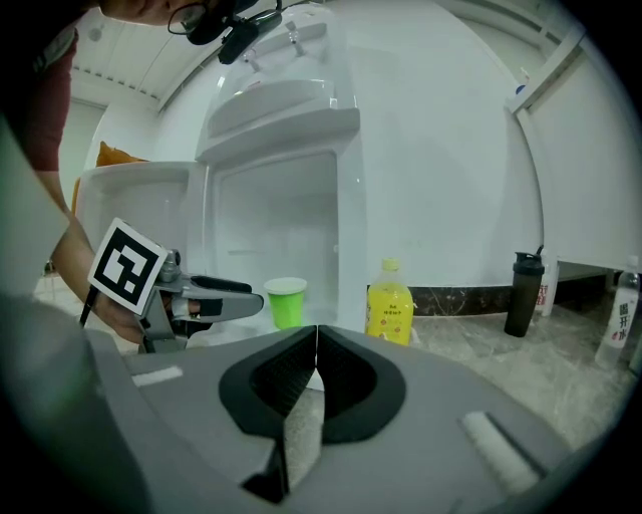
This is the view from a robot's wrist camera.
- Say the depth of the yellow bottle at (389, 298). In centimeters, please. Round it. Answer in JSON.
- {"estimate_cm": 23}
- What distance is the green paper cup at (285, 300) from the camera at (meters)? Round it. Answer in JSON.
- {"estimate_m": 0.23}
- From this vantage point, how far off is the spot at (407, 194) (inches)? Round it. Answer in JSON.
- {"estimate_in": 16}
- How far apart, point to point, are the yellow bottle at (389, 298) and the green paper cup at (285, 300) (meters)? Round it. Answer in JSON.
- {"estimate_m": 0.17}
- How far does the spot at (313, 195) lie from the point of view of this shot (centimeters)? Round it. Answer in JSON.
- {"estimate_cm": 37}
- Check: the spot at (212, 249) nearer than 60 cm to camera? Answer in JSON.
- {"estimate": true}
